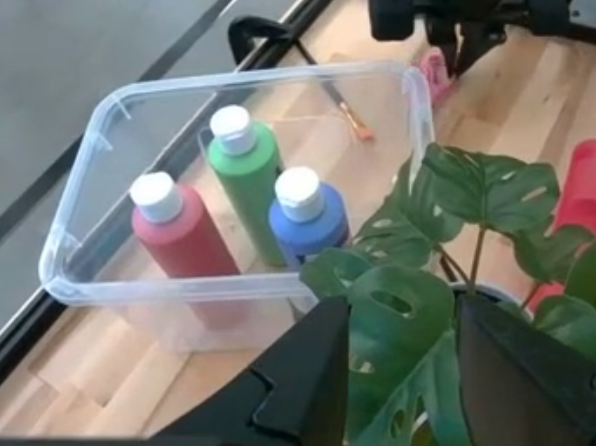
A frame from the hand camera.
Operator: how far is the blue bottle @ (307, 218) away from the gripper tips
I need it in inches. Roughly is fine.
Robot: 10 inches
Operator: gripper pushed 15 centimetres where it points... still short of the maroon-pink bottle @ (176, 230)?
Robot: yes
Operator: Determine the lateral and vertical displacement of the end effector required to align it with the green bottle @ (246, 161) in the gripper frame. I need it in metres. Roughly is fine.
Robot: left: 0.09 metres / down: 0.04 metres
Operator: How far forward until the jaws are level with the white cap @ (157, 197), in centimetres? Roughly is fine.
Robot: 24 centimetres
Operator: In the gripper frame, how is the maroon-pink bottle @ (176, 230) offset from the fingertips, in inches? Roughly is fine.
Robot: left: 5 inches / down: 3 inches / forward: 10 inches
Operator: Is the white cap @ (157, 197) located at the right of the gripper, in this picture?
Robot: no
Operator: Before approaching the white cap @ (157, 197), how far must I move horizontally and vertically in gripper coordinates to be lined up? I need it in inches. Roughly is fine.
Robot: left: 5 inches / down: 2 inches
